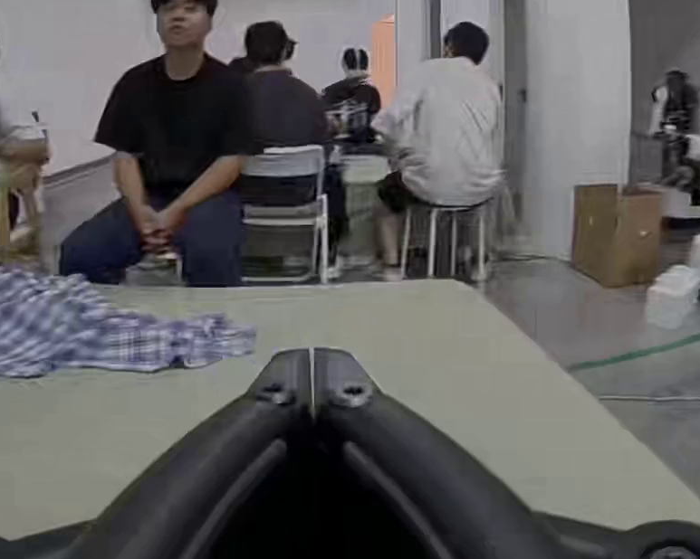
The depth at the surface at (x=472, y=80) is 2.1 meters.
The estimated depth of the surface at (x=523, y=22) from the camera is 3.4 meters.
The actual distance between the surface at (x=523, y=22) and the surface at (x=67, y=74) is close to 5.0 meters.
The surface at (x=562, y=251) and the surface at (x=472, y=80) sit about 1.3 meters from each other.
The distance from the surface at (x=252, y=202) to the surface at (x=564, y=8) is 2.1 meters.
From the lens, the surface at (x=571, y=62) is about 2.5 meters away.
The nearer to the camera, of the surface at (x=252, y=202) and the surface at (x=562, y=251), is the surface at (x=252, y=202).
The distance from the camera to the surface at (x=564, y=8) is 2.5 meters.
